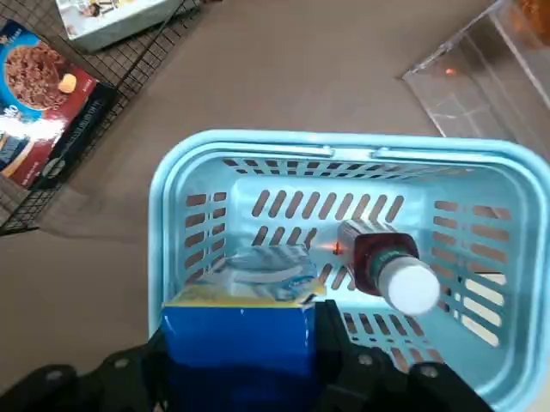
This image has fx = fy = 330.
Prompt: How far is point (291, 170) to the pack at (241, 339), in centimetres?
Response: 26.0 cm

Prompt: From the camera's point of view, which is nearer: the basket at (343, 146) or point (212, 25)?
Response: the basket at (343, 146)

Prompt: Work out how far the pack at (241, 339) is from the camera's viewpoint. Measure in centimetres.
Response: 11.2 cm

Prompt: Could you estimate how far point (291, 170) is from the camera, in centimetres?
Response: 35.6 cm

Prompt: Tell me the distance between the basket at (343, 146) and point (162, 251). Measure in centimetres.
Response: 16.5 cm

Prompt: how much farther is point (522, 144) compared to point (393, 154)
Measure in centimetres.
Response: 16.3 cm

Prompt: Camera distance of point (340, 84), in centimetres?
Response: 42.3 cm

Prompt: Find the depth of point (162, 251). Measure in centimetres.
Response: 26.6 cm

